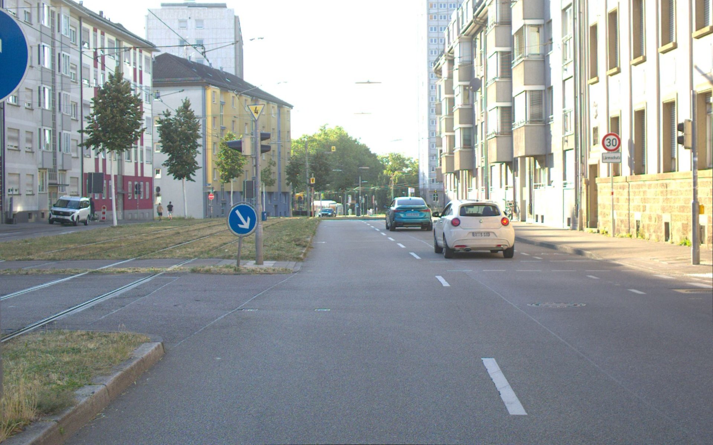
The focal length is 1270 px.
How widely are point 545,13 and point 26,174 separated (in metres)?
38.9

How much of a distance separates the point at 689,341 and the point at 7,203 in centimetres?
6689

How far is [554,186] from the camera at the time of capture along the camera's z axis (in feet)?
178

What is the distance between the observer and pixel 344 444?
7753 millimetres

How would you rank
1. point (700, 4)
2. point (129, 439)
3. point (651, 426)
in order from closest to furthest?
point (129, 439)
point (651, 426)
point (700, 4)

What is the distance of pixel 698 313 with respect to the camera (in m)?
16.1

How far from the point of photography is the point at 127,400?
9.25 metres

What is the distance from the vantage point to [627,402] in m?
9.51

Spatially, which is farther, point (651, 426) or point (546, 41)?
point (546, 41)

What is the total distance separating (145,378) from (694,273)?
1664 centimetres

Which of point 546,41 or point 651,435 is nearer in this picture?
point 651,435

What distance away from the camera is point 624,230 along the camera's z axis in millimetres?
41130

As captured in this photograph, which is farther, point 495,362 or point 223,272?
point 223,272

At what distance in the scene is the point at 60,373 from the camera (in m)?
9.89

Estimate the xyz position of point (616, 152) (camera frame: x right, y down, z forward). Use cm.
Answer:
(808, -201, 3916)

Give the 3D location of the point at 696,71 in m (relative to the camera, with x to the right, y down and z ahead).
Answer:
(8.76, -3.72, 32.58)

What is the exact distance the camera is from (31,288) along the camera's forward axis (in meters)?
20.2

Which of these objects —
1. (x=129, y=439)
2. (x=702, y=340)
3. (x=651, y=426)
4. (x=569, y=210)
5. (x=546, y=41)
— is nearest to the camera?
(x=129, y=439)

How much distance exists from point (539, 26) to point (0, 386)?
46287 mm

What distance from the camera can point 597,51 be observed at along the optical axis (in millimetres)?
45108

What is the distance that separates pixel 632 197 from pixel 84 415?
33.7 metres

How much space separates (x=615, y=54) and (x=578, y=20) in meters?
7.53

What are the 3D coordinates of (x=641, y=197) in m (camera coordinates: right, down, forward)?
(8.69, -0.60, 38.41)
